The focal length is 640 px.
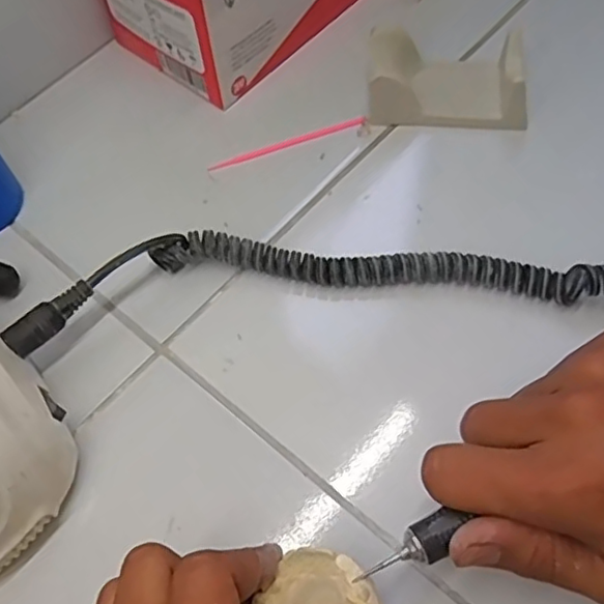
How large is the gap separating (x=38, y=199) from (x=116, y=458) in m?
0.196

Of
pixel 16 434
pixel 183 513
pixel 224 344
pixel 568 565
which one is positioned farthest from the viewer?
pixel 224 344

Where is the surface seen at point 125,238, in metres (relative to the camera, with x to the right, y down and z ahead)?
(-0.117, -0.041, 0.428)

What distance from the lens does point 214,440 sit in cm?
29.7

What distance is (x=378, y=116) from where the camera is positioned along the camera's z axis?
1.258 ft

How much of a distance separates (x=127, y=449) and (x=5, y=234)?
150mm

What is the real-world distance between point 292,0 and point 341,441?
0.839ft

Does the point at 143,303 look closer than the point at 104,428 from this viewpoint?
No

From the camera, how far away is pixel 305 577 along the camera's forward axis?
24.7 centimetres

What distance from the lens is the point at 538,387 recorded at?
25.4 centimetres

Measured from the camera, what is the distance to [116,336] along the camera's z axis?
1.080ft

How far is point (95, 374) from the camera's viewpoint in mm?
318

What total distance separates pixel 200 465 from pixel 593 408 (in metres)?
0.169

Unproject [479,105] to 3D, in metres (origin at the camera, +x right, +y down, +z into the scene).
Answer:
(0.104, -0.115, 0.392)

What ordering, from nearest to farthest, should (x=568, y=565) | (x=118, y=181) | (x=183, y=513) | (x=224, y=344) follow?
(x=568, y=565) < (x=183, y=513) < (x=224, y=344) < (x=118, y=181)

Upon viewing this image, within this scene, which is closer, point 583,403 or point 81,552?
point 583,403

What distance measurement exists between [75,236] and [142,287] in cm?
10.4

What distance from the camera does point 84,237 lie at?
419 millimetres

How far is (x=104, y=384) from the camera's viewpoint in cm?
31.5

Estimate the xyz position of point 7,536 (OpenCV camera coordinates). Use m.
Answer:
(-0.121, 0.097, 0.254)

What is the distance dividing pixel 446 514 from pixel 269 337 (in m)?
0.127

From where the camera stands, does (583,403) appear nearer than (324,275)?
Yes

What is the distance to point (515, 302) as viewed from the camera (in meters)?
0.323
